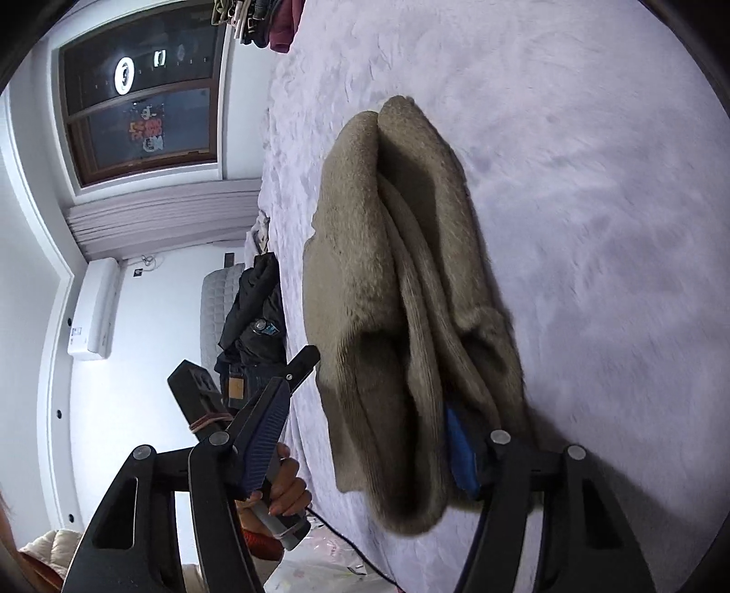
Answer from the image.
depth offset the point at x=377, y=464 relative to the point at x=258, y=470 (m)	0.026
estimated depth of the point at x=581, y=286 (m)	0.061
the point at x=176, y=227 distance from lens (m)	2.046
sensor-to-point at x=161, y=440 distance (m)	1.385
the point at x=465, y=334/the point at x=149, y=258 farther from lens	point at x=149, y=258
